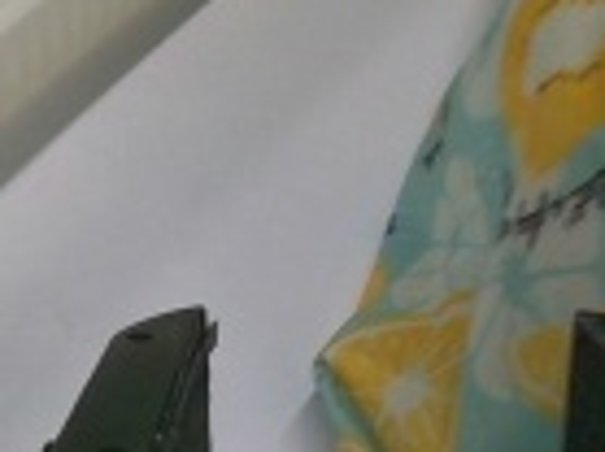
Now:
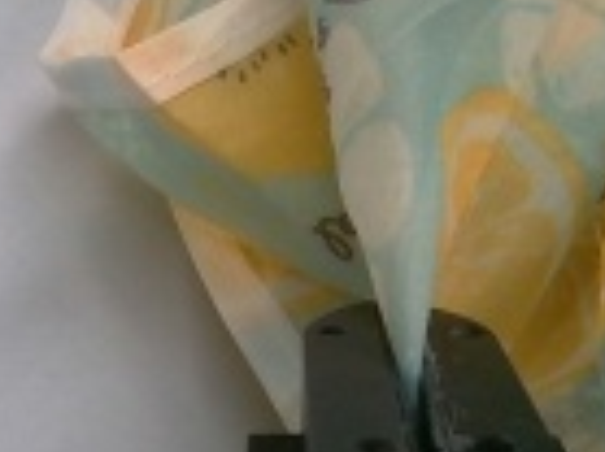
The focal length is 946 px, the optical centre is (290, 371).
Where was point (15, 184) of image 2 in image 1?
hidden
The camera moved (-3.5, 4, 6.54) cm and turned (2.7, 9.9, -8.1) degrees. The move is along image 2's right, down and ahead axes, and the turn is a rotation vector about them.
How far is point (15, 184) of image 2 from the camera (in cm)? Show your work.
Match in image 1: hidden, so can't triangulate
Estimated depth ≈ 13.8 cm
